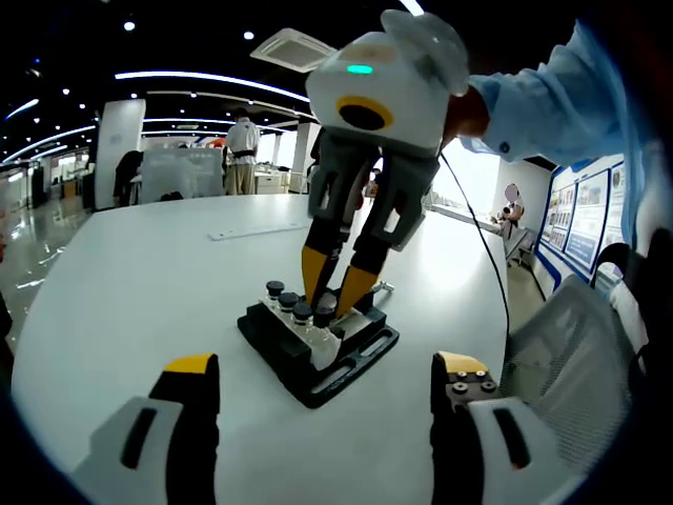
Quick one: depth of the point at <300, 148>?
Depth: 570.7 centimetres.

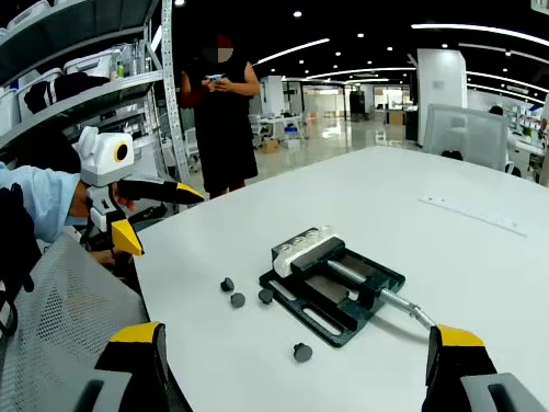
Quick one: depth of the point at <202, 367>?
Depth: 18.9 centimetres.

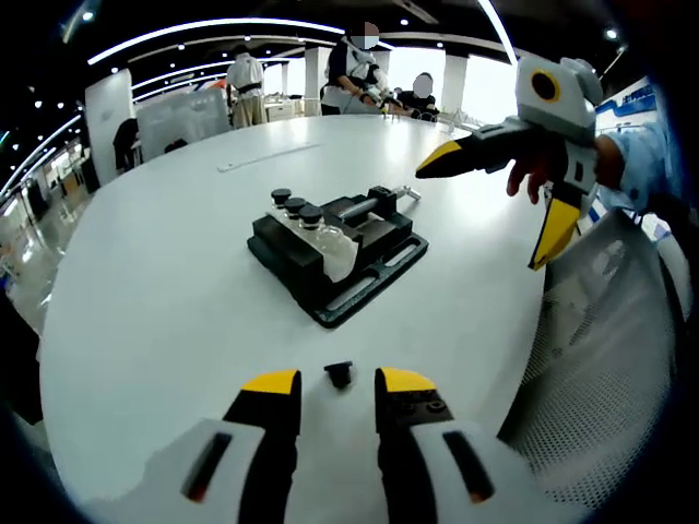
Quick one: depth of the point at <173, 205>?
Depth: 31.8 centimetres.

